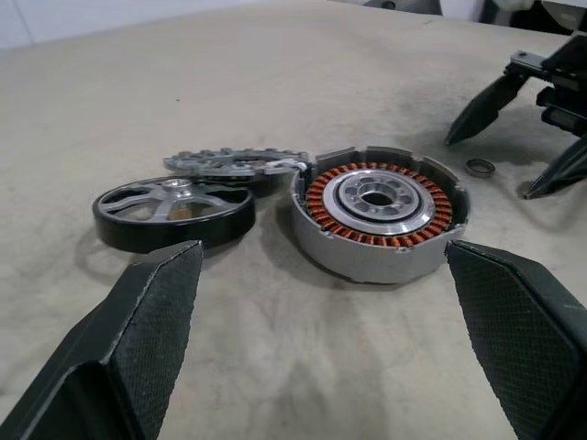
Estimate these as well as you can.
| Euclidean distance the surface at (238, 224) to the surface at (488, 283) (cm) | 9.9 |
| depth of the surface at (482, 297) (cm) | 8.3 |
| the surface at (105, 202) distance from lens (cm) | 15.5 |
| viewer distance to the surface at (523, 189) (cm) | 20.9 |
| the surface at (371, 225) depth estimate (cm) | 15.2 |
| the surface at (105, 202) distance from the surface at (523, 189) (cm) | 22.7 |
